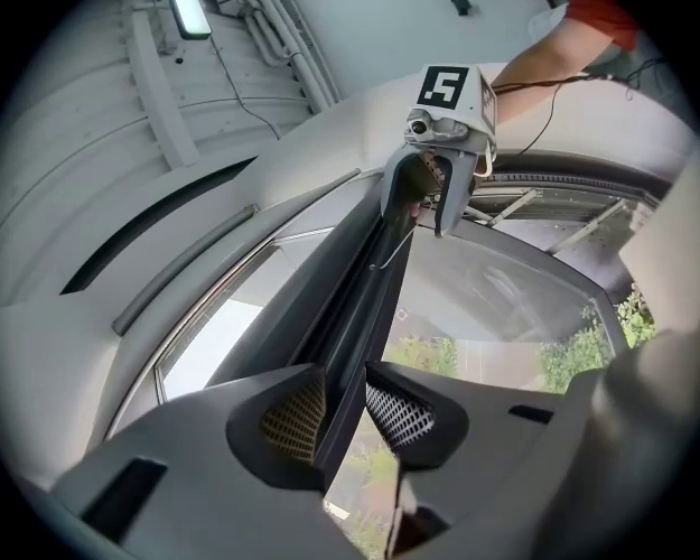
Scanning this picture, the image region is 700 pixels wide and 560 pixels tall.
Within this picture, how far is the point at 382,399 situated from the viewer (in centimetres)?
8.9

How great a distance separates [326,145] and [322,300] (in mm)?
523

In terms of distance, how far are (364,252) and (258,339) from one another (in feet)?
0.46

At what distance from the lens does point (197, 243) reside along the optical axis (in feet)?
1.74

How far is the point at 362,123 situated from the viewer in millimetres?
361

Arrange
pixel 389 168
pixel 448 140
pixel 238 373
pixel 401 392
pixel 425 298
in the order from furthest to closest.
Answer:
pixel 425 298
pixel 389 168
pixel 448 140
pixel 238 373
pixel 401 392

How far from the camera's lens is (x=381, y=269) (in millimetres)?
178

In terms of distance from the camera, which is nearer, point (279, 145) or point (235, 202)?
point (279, 145)

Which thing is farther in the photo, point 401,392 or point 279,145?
point 279,145

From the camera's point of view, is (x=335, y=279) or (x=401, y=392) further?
(x=335, y=279)

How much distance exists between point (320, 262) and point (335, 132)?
0.48m

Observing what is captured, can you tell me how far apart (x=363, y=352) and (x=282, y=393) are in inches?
3.03

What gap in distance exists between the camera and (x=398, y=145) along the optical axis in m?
0.37

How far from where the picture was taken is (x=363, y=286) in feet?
0.51

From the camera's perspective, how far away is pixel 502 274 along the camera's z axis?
42.4cm

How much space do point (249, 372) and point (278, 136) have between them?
1.50m

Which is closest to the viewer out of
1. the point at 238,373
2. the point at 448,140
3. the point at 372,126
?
the point at 238,373

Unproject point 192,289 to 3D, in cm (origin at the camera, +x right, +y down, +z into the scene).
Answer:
(-16.0, 1.0, 13.6)

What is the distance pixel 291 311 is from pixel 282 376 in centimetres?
6.0

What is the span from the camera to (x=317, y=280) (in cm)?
15.1

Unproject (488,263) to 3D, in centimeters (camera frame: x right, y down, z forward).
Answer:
(41.2, -4.8, 42.0)

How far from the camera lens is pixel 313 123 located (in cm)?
39.5

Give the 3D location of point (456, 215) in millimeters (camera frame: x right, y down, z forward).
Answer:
(106, -64, 147)
